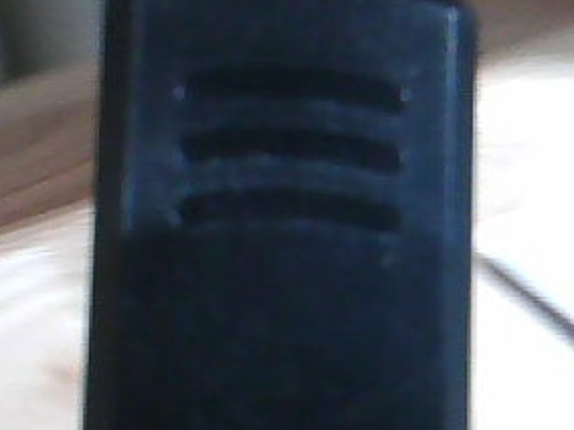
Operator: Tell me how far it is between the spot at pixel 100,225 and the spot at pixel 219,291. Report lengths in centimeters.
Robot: 1.2
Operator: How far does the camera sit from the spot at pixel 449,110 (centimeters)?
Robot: 8.9
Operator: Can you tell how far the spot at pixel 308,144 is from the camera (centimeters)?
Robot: 8.7
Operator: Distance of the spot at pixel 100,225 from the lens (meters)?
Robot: 0.086
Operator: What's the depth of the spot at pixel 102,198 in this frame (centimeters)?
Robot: 8.6
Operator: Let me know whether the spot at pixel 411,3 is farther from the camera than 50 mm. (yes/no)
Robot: Yes
